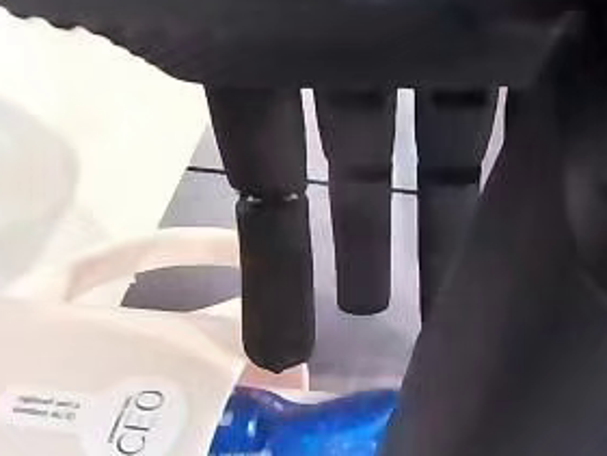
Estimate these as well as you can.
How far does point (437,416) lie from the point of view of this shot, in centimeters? roughly 6.6 cm
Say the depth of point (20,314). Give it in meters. roughly 0.180 m
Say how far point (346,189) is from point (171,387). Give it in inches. roughly 2.3 in
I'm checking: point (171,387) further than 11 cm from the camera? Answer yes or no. yes
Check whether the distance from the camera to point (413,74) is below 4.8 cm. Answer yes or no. no
